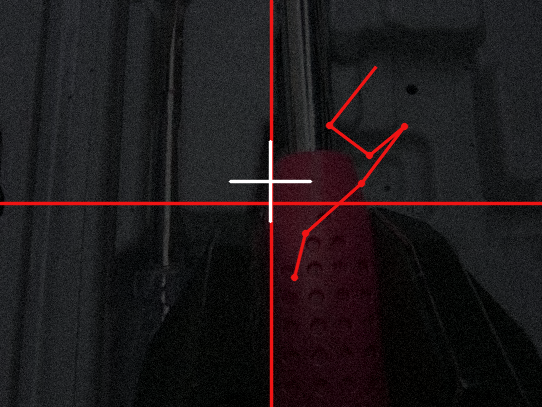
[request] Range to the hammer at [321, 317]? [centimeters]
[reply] 8.3cm
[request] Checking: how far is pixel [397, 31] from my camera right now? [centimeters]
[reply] 10.2cm
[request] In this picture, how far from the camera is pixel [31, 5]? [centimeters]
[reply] 10.1cm
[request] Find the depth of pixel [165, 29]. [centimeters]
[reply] 10.9cm
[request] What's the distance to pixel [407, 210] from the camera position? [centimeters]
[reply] 10.6cm
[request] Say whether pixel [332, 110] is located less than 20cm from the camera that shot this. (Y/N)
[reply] Y
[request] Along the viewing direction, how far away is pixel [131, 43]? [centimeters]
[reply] 10.3cm
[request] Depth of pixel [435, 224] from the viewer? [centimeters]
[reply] 10.6cm
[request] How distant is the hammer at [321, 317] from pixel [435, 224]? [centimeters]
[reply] 3.9cm
